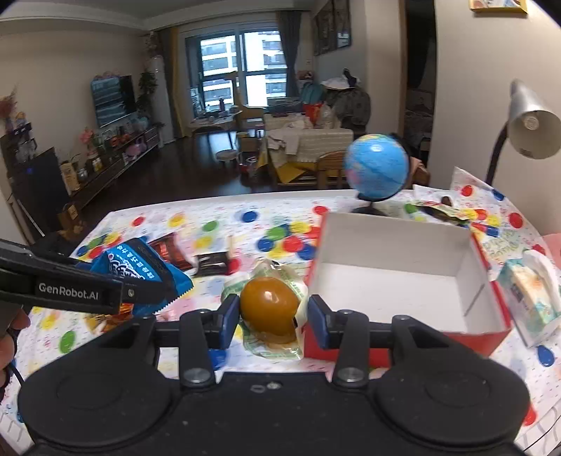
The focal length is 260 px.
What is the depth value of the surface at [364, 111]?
186.9 cm
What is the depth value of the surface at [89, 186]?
229.4 cm
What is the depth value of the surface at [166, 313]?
40.4 cm
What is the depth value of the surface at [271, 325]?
13.3 cm
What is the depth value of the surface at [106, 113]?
284.4 cm
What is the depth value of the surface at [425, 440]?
3.2 cm
